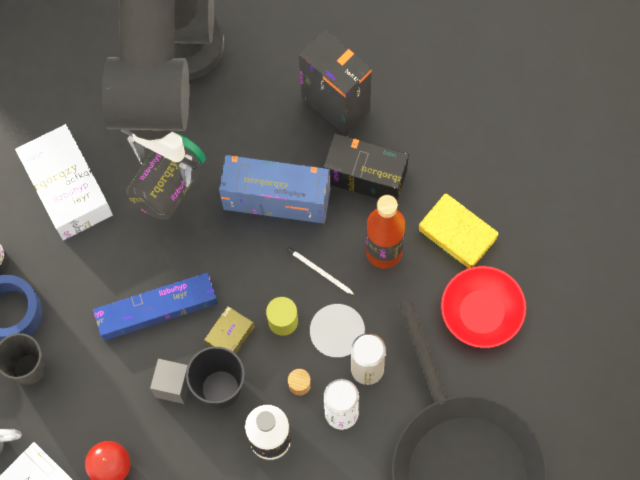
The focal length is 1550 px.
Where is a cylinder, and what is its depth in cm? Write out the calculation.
Position in the image: (299, 382)
Edges: (299, 369), (299, 394)
Apparent size = 394 − 369 = 25 px
Real size ≈ 4.0 cm
Depth = focal length × real size / apparent size = 1550 × 4.0 / 25 = 248.0 cm
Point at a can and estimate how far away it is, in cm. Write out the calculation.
Position in the image: (367, 358)
Edges: (351, 359), (384, 359)
Apparent size = 384 − 351 = 33 px
Real size ≈ 5.0 cm
Depth = focal length × real size / apparent size = 1550 × 5.0 / 33 = 234.8 cm
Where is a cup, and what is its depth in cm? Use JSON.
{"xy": [215, 376], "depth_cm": 249.1}
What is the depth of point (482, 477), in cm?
243.3
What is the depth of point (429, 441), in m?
2.45
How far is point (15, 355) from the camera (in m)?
2.49
